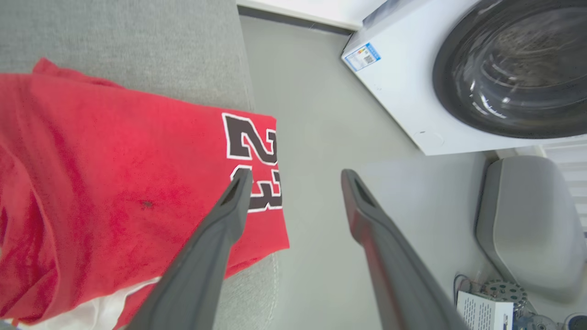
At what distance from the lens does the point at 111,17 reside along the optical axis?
16.8 cm

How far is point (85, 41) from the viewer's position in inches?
6.19

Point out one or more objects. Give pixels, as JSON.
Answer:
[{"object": "red garment", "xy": [114, 179]}, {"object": "pale floor", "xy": [311, 115]}, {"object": "white washing machine", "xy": [459, 78]}]

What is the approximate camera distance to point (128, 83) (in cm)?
17.1

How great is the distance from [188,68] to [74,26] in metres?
0.08

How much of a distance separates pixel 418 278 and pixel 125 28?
0.24 m

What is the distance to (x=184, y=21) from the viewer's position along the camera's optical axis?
0.20 meters

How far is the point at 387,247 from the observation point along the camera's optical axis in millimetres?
70

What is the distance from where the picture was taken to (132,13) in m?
0.18

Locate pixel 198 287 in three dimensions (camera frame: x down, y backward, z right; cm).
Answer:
(3.4, -6.0, -2.5)

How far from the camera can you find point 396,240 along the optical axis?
0.07m

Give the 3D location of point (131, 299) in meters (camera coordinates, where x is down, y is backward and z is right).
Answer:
(0.105, -0.167, -0.123)

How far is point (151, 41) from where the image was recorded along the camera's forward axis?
0.601 feet
